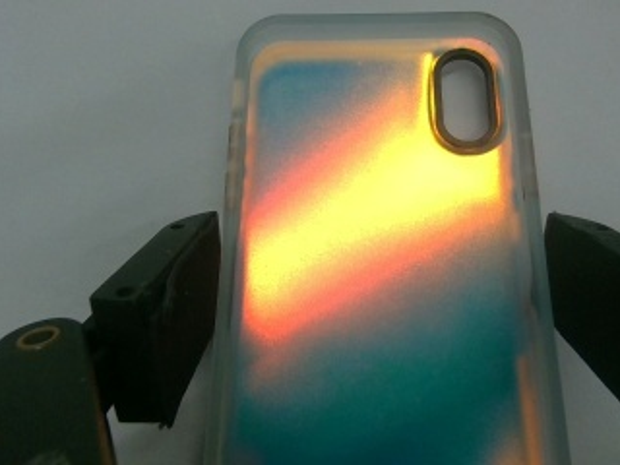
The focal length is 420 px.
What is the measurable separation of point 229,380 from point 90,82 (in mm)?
94

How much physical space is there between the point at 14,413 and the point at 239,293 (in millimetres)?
43

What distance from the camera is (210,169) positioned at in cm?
11.3

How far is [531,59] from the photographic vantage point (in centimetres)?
11.9

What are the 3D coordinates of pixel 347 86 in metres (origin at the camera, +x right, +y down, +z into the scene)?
(0.009, -0.035, 0.099)

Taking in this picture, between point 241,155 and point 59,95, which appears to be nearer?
point 241,155

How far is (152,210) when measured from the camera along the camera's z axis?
11.2cm

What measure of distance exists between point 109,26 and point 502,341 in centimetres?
13.7

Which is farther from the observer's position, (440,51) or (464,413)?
(440,51)

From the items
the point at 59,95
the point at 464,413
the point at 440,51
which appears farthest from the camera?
the point at 59,95

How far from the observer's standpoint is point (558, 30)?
0.398 feet

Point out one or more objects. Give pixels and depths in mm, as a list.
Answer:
- iridescent case [382, 252]: 88 mm

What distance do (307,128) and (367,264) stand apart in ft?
0.113

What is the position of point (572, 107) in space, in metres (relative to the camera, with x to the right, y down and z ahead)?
(0.075, -0.036, 0.114)

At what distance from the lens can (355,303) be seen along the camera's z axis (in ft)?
0.281

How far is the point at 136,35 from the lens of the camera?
127mm

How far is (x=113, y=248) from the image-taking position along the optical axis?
0.110 metres

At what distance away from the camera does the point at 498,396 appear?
0.257 ft
